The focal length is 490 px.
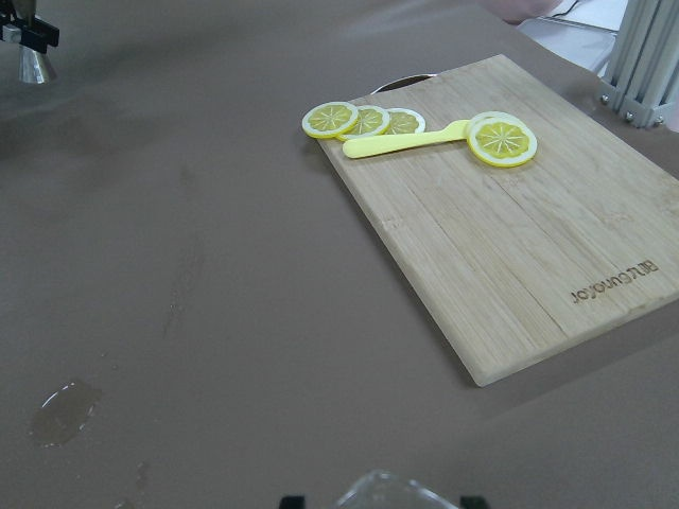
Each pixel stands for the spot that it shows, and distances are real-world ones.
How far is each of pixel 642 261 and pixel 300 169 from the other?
298 mm

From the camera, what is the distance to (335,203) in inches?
17.41

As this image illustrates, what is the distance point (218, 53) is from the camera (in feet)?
2.16

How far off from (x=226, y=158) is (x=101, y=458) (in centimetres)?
30.0

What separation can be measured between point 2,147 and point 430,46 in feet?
1.70

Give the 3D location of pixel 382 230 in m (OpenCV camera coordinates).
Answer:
(0.034, -0.018, 0.395)

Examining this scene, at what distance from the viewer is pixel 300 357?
0.34 metres

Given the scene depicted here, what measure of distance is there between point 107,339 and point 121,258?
0.08m

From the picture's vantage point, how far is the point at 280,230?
1.397ft

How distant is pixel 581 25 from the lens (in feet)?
2.52

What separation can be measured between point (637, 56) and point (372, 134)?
0.813 feet

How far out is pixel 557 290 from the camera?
0.34 metres

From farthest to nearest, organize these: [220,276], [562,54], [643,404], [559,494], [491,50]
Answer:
[562,54] → [491,50] → [220,276] → [643,404] → [559,494]

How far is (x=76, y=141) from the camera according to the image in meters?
0.55

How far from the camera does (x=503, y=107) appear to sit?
486 millimetres

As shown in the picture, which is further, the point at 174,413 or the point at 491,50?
the point at 491,50

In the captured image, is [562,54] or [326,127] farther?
[562,54]

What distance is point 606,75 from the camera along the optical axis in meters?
0.48

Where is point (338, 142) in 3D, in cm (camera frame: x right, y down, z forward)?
(-0.2, -10.6, 47.0)

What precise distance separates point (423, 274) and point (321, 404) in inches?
4.64

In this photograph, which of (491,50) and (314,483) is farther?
(491,50)

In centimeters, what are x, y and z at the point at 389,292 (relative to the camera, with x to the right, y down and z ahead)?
(3.7, 3.0, 37.2)

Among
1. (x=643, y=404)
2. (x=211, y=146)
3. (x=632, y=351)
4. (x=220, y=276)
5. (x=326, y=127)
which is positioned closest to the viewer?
(x=643, y=404)
